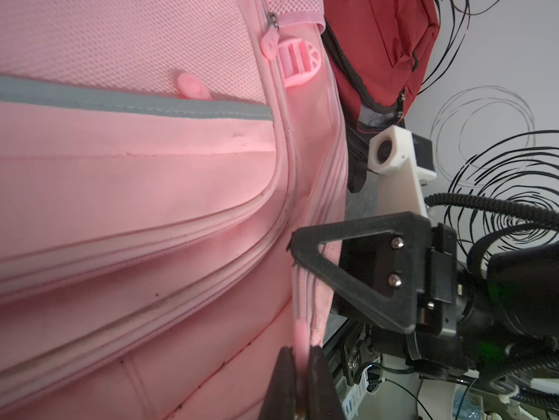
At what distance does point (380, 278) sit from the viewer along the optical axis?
14.7cm

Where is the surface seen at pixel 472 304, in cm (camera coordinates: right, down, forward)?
(13.7, 6.2, 16.7)

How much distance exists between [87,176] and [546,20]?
0.721m

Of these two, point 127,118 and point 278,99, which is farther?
point 278,99

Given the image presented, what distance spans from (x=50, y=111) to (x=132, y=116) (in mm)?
24

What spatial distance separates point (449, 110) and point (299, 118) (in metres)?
0.524

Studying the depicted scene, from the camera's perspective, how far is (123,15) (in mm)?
114

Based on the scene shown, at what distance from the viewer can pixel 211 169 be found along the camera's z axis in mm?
139

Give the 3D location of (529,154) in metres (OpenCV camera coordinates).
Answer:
(0.504, -0.104, 0.469)

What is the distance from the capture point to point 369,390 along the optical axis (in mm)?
422

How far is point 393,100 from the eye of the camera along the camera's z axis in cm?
36.2

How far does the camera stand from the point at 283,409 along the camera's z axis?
2.50 inches

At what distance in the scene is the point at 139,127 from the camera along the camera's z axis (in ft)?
0.359

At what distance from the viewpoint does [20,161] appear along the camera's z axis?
0.087 meters

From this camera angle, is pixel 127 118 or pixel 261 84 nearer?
pixel 127 118

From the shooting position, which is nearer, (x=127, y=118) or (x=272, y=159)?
(x=127, y=118)

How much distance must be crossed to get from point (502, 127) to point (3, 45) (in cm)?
69.1
